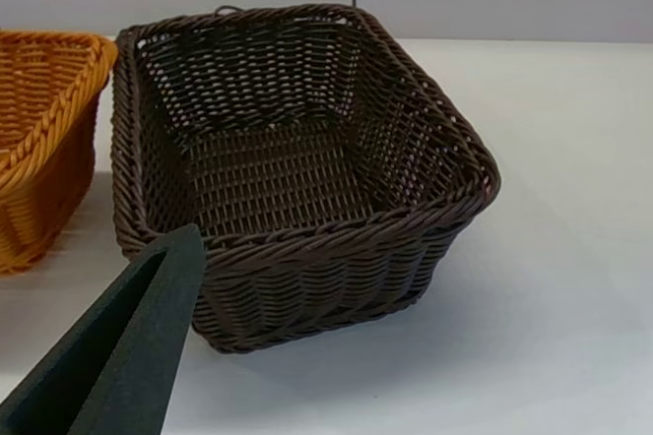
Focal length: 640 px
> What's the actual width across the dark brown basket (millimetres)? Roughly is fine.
205
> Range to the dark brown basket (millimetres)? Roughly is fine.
539
